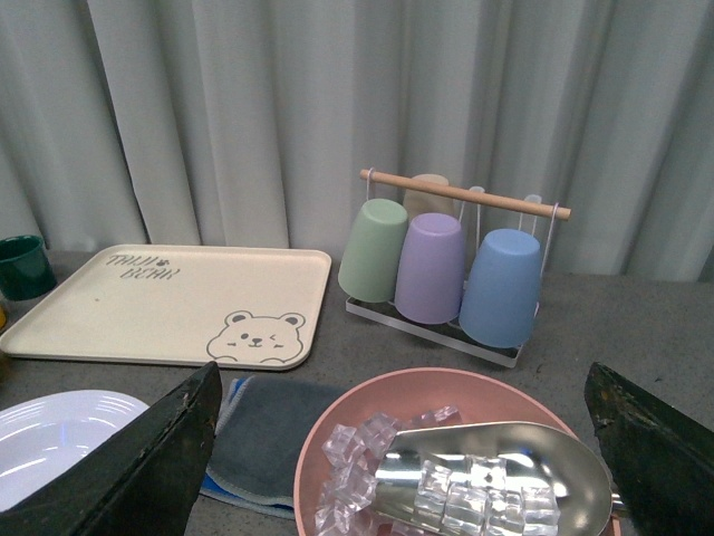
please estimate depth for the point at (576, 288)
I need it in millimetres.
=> 657mm
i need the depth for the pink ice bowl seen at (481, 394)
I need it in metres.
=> 0.361m
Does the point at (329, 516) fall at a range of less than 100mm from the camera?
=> nope
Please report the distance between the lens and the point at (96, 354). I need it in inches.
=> 20.7in
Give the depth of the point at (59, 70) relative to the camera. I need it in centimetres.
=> 58.4cm
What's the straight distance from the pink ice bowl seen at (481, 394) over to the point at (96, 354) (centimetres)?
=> 44.3cm
